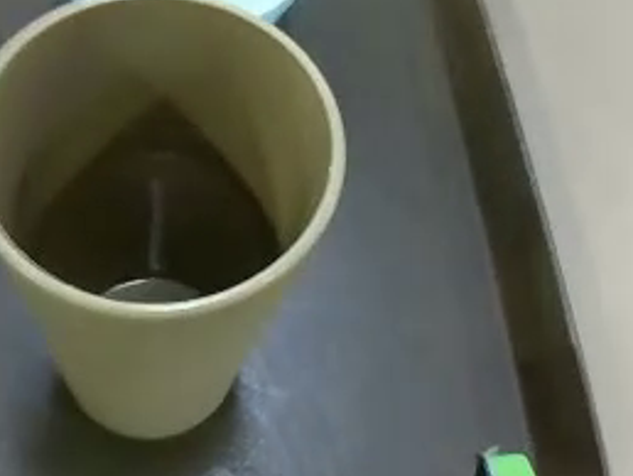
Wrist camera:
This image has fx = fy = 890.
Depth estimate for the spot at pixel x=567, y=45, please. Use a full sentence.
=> The depth of the spot at pixel x=567, y=45 is 46.3 cm.
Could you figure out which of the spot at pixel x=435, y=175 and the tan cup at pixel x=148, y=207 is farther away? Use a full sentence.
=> Of the spot at pixel x=435, y=175 and the tan cup at pixel x=148, y=207, the one sitting further away is the spot at pixel x=435, y=175.
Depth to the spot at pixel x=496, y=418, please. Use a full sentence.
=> The distance between the lens and the spot at pixel x=496, y=418 is 35.3 cm.
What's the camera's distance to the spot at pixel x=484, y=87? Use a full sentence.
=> The spot at pixel x=484, y=87 lies at roughly 40.9 cm from the camera.
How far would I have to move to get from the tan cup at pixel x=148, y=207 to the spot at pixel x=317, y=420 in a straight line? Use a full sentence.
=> The actual distance between the tan cup at pixel x=148, y=207 and the spot at pixel x=317, y=420 is close to 10.8 cm.
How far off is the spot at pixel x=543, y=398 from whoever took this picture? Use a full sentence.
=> Relative to the camera, the spot at pixel x=543, y=398 sits at a depth of 35.2 cm.
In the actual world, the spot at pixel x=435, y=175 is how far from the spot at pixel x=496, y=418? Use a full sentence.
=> Between the spot at pixel x=435, y=175 and the spot at pixel x=496, y=418, the distance is 11.5 cm.
